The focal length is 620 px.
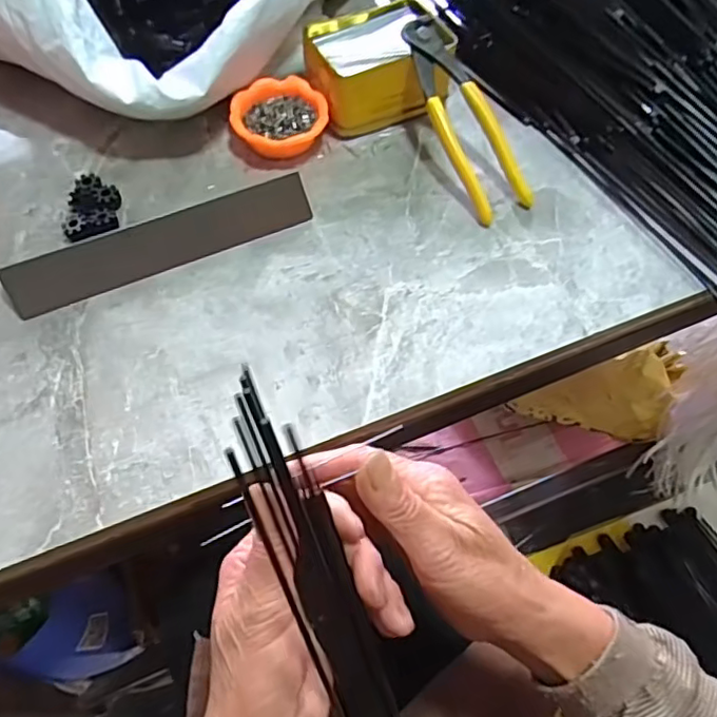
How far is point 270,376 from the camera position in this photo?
1.338 ft

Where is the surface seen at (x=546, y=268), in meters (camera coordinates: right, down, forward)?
(0.140, -0.067, 0.465)

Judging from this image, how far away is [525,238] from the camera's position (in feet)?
1.572

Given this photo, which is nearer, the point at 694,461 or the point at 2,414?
the point at 2,414

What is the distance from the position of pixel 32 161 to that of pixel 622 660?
21.21 inches

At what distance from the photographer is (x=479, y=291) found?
45.2 cm

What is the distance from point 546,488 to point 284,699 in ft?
2.996

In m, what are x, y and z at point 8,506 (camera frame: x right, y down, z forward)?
(-0.201, 0.085, 0.357)

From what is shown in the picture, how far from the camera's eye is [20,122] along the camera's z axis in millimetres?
531

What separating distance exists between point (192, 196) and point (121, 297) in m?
0.107

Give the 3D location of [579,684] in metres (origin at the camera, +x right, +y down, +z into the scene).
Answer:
(0.111, 0.164, 0.315)

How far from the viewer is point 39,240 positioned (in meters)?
0.459

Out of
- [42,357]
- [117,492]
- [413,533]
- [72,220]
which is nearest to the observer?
[413,533]

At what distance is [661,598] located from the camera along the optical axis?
101.9 centimetres

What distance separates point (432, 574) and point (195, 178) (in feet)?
1.173

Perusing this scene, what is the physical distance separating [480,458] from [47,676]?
80.9 cm

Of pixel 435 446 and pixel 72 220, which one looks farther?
pixel 435 446

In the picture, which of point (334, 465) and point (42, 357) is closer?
point (334, 465)

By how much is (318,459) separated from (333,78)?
0.324 m

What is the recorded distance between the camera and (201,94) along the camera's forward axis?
467mm

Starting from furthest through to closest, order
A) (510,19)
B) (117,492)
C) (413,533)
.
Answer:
(510,19), (117,492), (413,533)

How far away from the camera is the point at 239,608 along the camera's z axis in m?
0.291

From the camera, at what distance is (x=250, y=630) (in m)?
0.286
